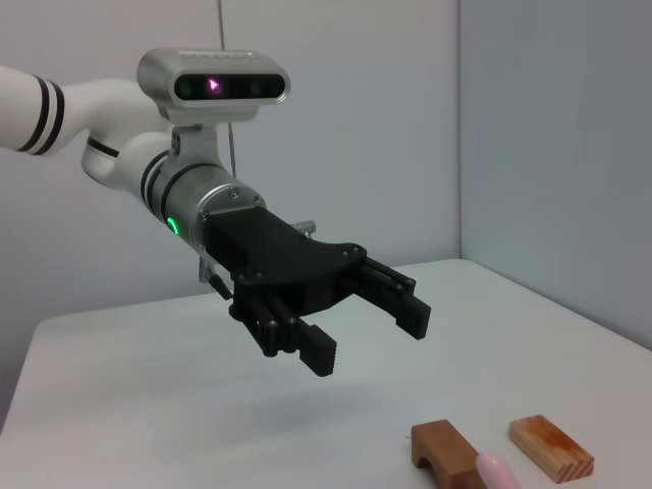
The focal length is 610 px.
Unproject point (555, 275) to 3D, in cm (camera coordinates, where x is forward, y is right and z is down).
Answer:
(74.6, 26.8, 3.6)

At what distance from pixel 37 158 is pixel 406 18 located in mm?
518

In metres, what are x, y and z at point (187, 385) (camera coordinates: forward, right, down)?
(0.581, -0.136, 0.131)

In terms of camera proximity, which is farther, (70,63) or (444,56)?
(444,56)

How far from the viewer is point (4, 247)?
0.79m

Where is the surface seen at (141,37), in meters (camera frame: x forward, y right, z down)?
(0.773, -0.238, -0.259)

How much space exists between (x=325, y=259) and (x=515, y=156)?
1.622 ft

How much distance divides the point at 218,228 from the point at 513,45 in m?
0.52

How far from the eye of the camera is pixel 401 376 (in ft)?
1.91

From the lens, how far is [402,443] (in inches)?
18.84

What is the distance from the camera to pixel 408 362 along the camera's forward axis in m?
0.61

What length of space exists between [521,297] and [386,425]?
339mm

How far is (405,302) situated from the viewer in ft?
1.21

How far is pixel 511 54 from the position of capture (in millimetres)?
765

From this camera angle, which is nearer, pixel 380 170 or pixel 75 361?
pixel 75 361

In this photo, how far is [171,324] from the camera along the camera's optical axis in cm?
73.0

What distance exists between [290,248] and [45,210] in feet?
1.78

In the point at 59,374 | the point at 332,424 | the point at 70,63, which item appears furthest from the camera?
the point at 70,63

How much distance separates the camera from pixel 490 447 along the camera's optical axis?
47.0cm

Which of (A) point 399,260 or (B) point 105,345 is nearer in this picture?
(B) point 105,345

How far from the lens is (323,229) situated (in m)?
0.90

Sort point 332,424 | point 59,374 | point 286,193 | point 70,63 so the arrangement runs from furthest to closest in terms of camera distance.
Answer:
1. point 286,193
2. point 70,63
3. point 59,374
4. point 332,424

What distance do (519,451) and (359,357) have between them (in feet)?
0.67
